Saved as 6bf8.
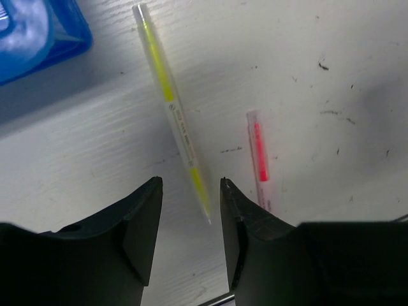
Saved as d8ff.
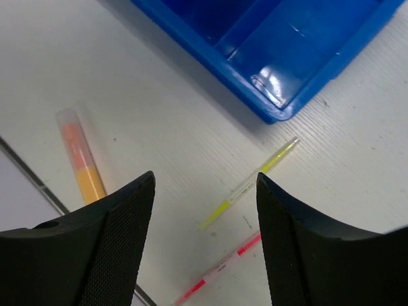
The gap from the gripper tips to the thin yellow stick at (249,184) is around 149 mm.
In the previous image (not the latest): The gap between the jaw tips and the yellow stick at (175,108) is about 50 mm.
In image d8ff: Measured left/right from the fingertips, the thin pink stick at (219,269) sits 10 mm right.
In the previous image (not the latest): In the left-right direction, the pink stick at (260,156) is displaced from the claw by 51 mm right.
